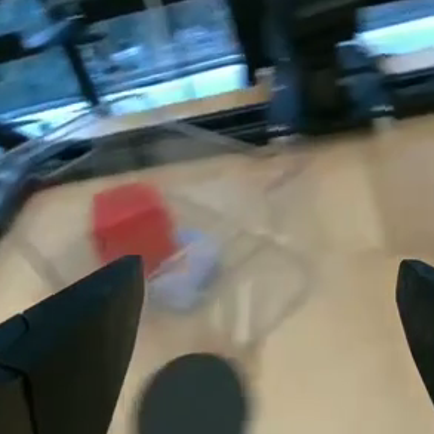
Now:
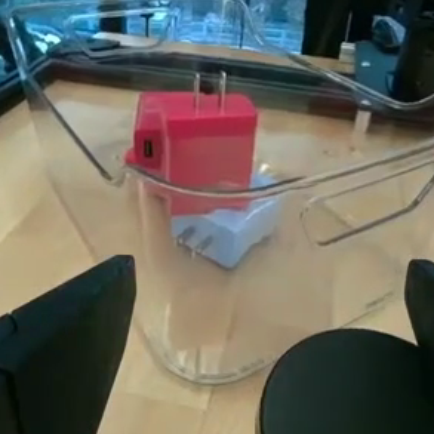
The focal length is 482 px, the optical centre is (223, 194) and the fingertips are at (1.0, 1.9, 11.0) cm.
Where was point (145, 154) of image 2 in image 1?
[102, 249]
